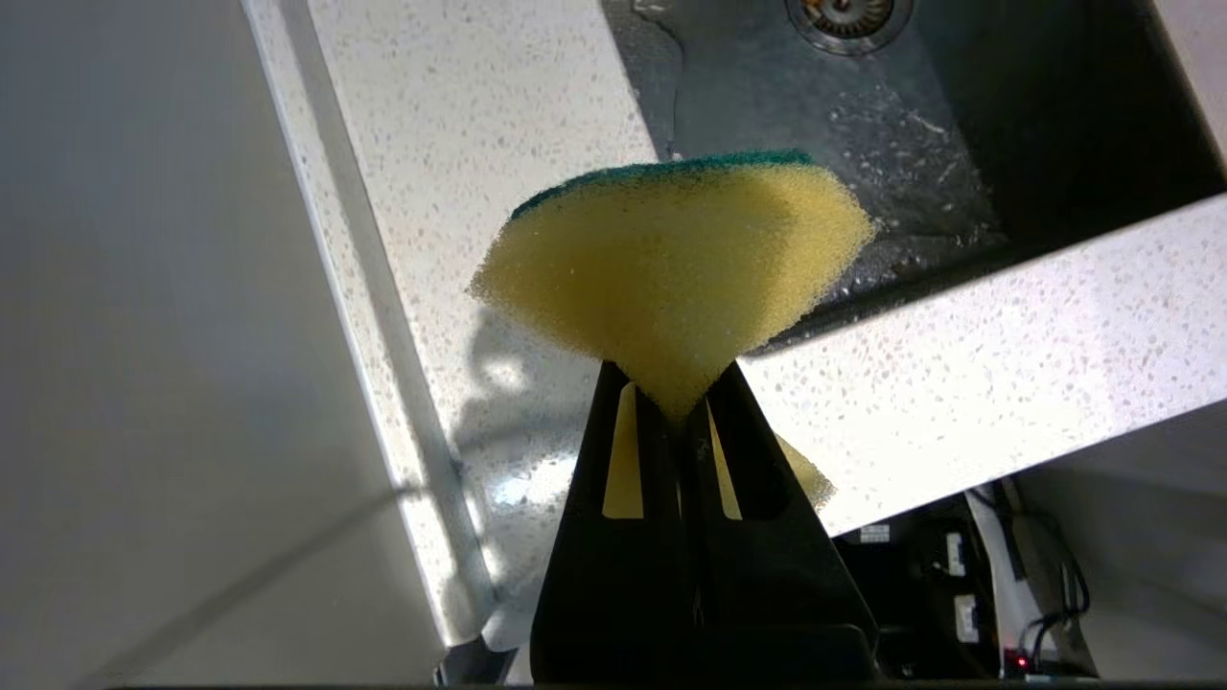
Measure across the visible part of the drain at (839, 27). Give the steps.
Physical size ≈ 9.4 cm
Edge pixels: (796, 27), (903, 27)
Size in the image = 903 − 796 = 107 px
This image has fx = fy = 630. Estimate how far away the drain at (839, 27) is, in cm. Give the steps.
Distance = focal length × physical size ÷ size in the image = 630 × 9.4 ÷ 107 = 55.3 cm
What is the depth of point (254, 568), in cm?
17.0
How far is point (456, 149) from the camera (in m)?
0.32
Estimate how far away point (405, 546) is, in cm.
26.1
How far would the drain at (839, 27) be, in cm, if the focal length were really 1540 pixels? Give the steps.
Distance = focal length × physical size ÷ size in the image = 1540 × 9.4 ÷ 107 = 135.3 cm
